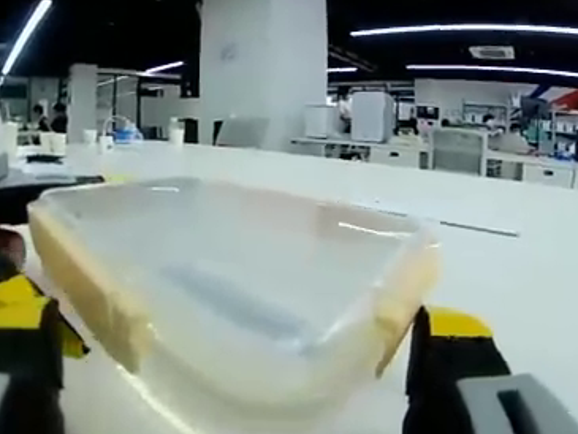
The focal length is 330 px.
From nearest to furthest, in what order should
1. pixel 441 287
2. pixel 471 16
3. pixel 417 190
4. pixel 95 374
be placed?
1. pixel 95 374
2. pixel 441 287
3. pixel 417 190
4. pixel 471 16

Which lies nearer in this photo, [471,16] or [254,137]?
[254,137]

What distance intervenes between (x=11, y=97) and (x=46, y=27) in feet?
5.307

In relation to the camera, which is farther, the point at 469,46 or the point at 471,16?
the point at 469,46

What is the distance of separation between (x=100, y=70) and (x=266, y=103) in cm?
389.6

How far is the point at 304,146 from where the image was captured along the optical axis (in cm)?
309.0

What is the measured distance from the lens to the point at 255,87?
9.856 ft

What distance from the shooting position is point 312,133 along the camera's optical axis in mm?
2904

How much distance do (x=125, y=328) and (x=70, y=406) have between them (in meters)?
0.090

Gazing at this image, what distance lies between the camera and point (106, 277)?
8.6 centimetres

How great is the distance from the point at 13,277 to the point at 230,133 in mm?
1918

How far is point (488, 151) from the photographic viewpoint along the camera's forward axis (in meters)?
2.041

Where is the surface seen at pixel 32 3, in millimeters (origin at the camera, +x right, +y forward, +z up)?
(-3420, 2820, 2820)

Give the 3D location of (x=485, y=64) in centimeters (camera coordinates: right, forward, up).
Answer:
(364.6, 476.4, 246.7)

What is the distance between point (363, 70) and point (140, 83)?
12.454ft

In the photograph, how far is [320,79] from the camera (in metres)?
3.482

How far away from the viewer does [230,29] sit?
306.7cm

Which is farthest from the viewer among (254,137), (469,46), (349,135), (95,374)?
(469,46)

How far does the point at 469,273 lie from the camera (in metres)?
0.286

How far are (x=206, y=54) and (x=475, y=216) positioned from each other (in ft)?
11.747

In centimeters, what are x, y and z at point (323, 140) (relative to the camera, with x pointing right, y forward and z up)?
(30.3, 276.8, 63.8)

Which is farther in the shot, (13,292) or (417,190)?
(417,190)

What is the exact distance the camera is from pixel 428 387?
0.253 feet
